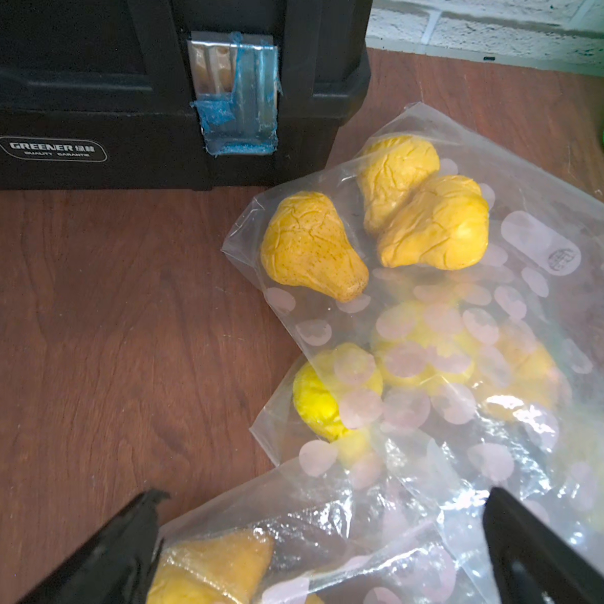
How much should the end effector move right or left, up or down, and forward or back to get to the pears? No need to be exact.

Left 0.01 m, up 0.02 m, forward 0.17 m

